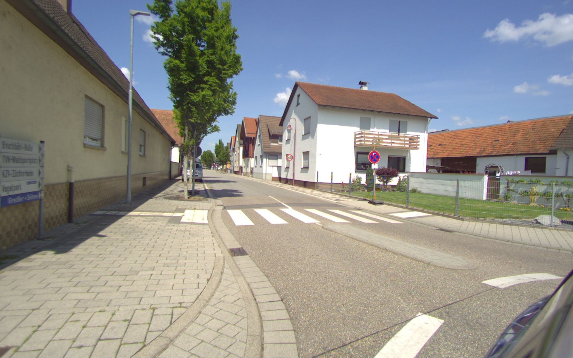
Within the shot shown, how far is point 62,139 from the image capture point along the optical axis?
6434 millimetres

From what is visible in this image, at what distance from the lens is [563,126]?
21.4 meters

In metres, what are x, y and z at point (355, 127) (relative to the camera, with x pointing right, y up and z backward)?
(5.72, 3.61, -23.11)

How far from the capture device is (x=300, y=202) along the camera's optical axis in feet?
45.0

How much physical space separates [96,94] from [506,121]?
31005mm

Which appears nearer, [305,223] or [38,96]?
[38,96]

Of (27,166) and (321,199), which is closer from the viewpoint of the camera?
(27,166)

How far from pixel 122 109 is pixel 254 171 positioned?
36.2 m

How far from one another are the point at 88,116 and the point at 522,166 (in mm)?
27659

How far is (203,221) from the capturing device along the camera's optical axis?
807 cm

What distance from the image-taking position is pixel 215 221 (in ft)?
27.7

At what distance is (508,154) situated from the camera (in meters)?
23.6

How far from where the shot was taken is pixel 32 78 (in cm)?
525

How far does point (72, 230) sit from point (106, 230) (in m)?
0.61

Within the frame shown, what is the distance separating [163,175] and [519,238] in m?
23.0

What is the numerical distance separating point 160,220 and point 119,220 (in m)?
0.95

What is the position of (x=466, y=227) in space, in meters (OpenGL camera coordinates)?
(5.42, -1.48, -8.72)

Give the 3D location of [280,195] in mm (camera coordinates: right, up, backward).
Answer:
(-155, -1076, -16946)

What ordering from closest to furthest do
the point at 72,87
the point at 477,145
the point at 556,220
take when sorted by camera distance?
the point at 72,87, the point at 556,220, the point at 477,145

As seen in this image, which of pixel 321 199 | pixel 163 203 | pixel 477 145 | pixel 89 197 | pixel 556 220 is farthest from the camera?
pixel 477 145

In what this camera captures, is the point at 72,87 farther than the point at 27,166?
Yes

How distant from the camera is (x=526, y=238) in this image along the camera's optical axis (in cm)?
737

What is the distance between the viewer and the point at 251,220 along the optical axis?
8.69 m
